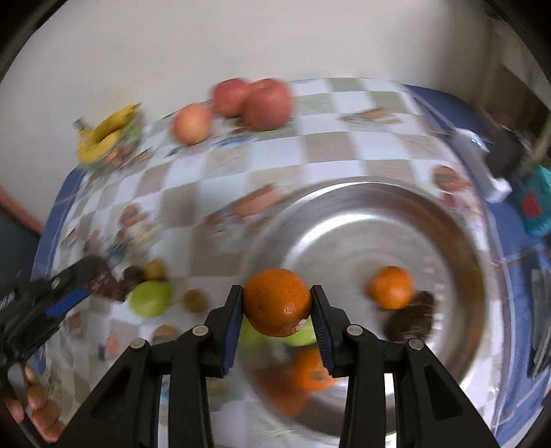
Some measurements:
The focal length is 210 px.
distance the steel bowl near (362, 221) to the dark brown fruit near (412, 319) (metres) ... 0.105
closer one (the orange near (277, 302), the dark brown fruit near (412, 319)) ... orange
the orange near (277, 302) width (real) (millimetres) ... 35
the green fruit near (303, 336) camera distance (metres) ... 0.142
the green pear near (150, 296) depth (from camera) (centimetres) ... 16.8
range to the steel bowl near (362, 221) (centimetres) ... 19.6
